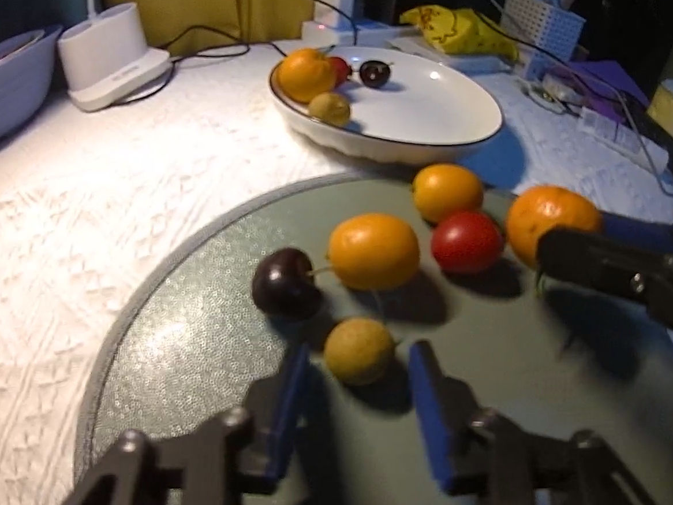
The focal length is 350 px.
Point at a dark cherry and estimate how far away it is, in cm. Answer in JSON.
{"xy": [284, 290], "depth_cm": 12.5}
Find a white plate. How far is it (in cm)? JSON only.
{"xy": [432, 112], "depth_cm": 26.7}
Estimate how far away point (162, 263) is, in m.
0.15
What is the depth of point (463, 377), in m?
0.14
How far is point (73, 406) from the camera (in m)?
0.10
